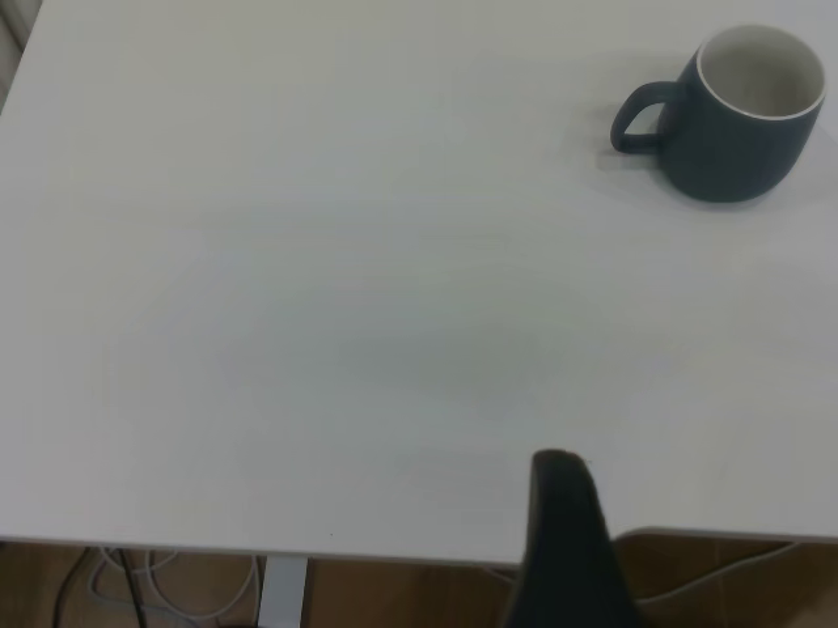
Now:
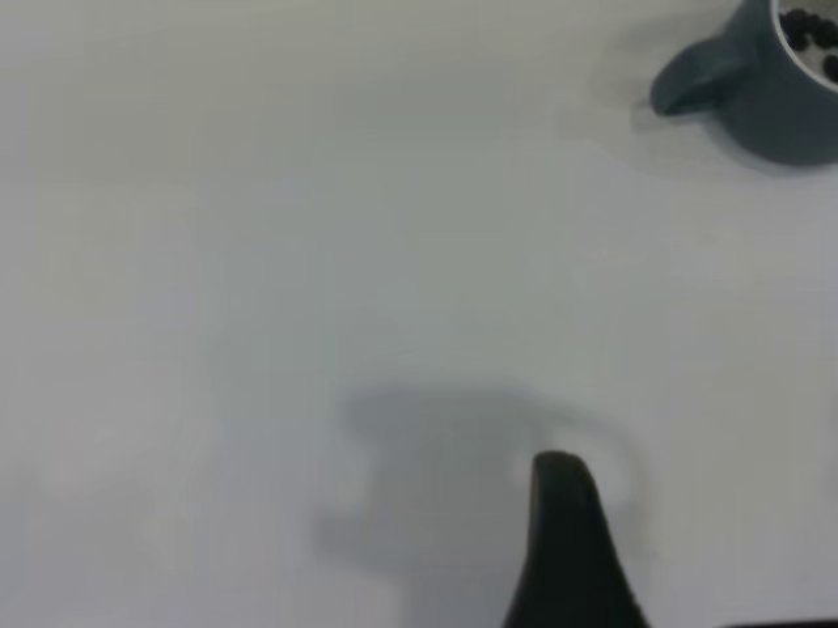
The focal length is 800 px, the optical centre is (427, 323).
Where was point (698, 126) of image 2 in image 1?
[645, 172]
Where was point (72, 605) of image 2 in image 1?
[80, 449]
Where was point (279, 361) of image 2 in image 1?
[302, 285]
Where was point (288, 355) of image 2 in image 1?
[310, 281]
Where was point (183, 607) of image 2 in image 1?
[179, 463]
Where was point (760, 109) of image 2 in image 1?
[688, 143]
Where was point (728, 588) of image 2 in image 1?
[648, 503]
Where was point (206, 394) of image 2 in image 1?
[237, 300]
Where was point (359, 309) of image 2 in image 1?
[373, 257]
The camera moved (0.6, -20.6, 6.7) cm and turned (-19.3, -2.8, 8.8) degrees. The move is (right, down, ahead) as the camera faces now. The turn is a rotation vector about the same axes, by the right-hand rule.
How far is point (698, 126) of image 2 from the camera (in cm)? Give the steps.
In image 1: (645, 172)
Lens distortion: small
With the camera's turn undone = (645, 172) rotated by (19.3, 2.8, -8.8) degrees = (670, -185)
Disparity in y = -185 - 126 = -311 px
Pixels from centre = -185 - 323 = -508 px
Depth = (focal length × move down - pixels from centre × move ahead) / disparity = (800 × (-20.6) - (-508) × 6.7) / (-311) = (-16480 - (-3403.6)) / (-311) = -13076.4 / (-311) = 42.0 cm
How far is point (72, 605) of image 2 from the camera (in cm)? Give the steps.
In image 1: (80, 449)
Lens distortion: small
With the camera's turn undone = (80, 449) rotated by (19.3, 2.8, -8.8) degrees = (130, 226)
Disparity in y = 226 - 605 = -379 px
Pixels from centre = 226 - 323 = -97 px
Depth = (focal length × move down - pixels from centre × move ahead) / disparity = (800 × (-20.6) - (-97) × 6.7) / (-379) = (-16480 - (-649.9)) / (-379) = -15830.1 / (-379) = 41.8 cm
